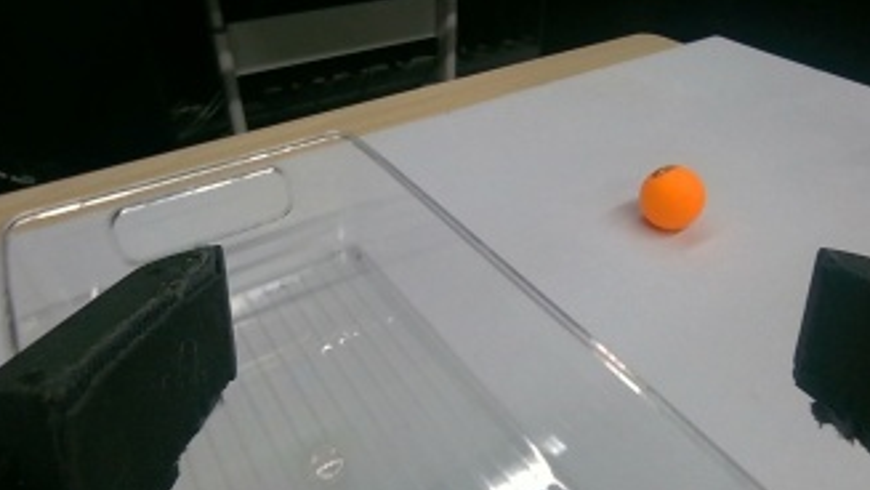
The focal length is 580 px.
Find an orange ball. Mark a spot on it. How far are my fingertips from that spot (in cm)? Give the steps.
Where the fingertips would meet: pixel (512, 267), depth ≈ 11.4 cm
Orange ball: pixel (671, 193), depth ≈ 35.9 cm
Forward = object depth - fingertip depth = 35.9 - 11.4 = 24.5 cm
Right of the fingertips ≈ 12.0 cm
Down from the fingertips ≈ -3.0 cm
Distance = √(forward² + right² + down²) = √(24.5² + 12.0² + (-3.0)²) = 27.4 cm
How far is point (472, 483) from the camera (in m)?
0.235
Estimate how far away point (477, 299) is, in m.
0.262
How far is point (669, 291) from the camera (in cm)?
33.9
